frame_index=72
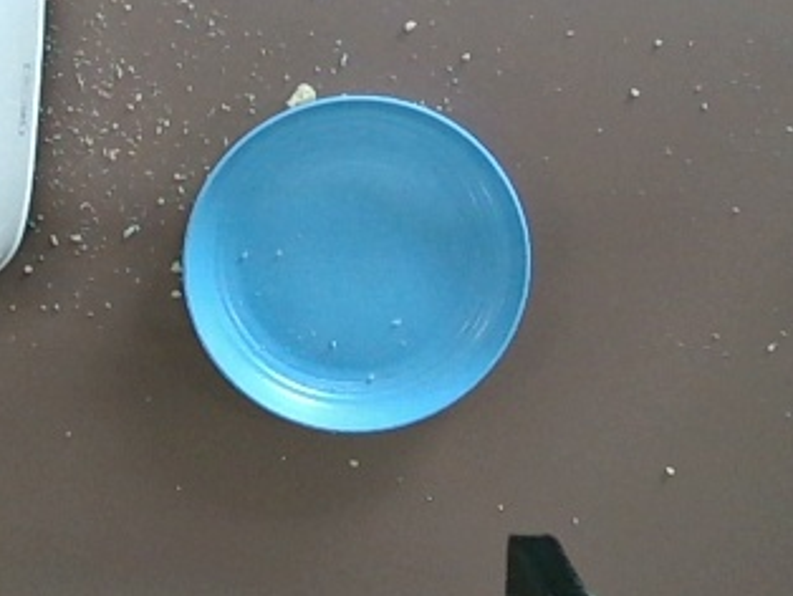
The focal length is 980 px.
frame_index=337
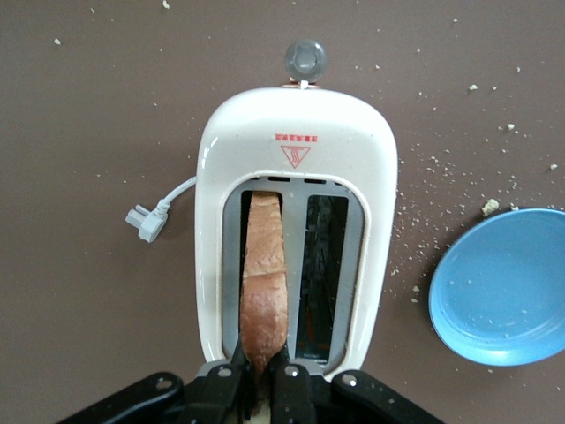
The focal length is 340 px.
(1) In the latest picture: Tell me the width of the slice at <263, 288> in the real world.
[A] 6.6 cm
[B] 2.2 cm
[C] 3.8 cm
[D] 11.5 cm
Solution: B
